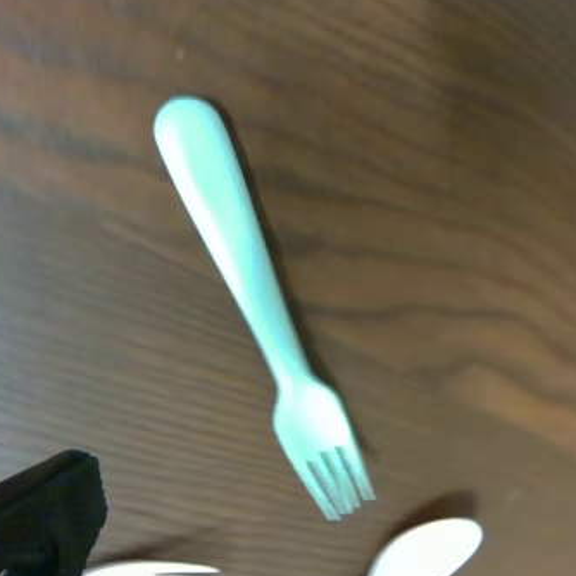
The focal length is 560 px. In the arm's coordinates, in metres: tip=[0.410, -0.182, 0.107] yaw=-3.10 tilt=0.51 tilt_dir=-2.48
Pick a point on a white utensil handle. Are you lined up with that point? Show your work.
White utensil handle: pixel (192, 133)
Going straight down, the gripper lands at: (223, 351)
Error right in the picture ≈ -0.010 m
Error up in the picture ≈ 0.073 m
Picture right, in the arm's axes = (cos(yaw), sin(yaw)) = (cos(-3.10), sin(-3.10)) = (-0.999, -0.042)
Picture up, in the arm's axes = (-sin(yaw), cos(yaw)) = (0.042, -0.999)
Move = error right × picture right + error up × picture up = -0.010 × (-0.999, -0.042) + 0.073 × (0.042, -0.999) = (0.013, -0.073) m
Goal = tip + move = (0.410, -0.182) + (0.013, -0.073) = (0.423, -0.255) m
Length of the move = √(0.013² + (-0.073)²) = 0.074 m
Lined up (within 0.02 m)? 0.074 ≥ 0.02, so no
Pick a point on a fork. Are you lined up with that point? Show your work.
Fork: pixel (314, 432)
Going straight down, the gripper lands at: (223, 351)
Error right in the picture ≈ 0.033 m
Error up in the picture ≈ -0.034 m
Picture right, in the arm's axes = (cos(yaw), sin(yaw)) = (cos(-3.10), sin(-3.10)) = (-0.999, -0.042)
Picture up, in the arm's axes = (-sin(yaw), cos(yaw)) = (0.042, -0.999)
Move = error right × picture right + error up × picture up = 0.033 × (-0.999, -0.042) + (-0.034) × (0.042, -0.999) = (-0.034, 0.033) m
Goal = tip + move = (0.410, -0.182) + (-0.034, 0.033) = (0.376, -0.149) m
Length of the move = √((-0.034)² + 0.033²) = 0.047 m
Lined up (within 0.02 m)? 0.047 ≥ 0.02, so no
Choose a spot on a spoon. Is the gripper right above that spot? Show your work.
Spoon: pixel (428, 550)
Going straight down, the gripper lands at: (223, 351)
Error right in the picture ≈ 0.086 m
Error up in the picture ≈ -0.099 m
Picture right, in the arm's axes = (cos(yaw), sin(yaw)) = (cos(-3.10), sin(-3.10)) = (-0.999, -0.042)
Picture up, in the arm's axes = (-sin(yaw), cos(yaw)) = (0.042, -0.999)
Move = error right × picture right + error up × picture up = 0.086 × (-0.999, -0.042) + (-0.099) × (0.042, -0.999) = (-0.090, 0.095) m
Goal = tip + move = (0.410, -0.182) + (-0.090, 0.095) = (0.320, -0.087) m
Length of the move = √((-0.090)² + 0.095²) = 0.131 m
Lined up (within 0.02 m)? 0.131 ≥ 0.02, so no
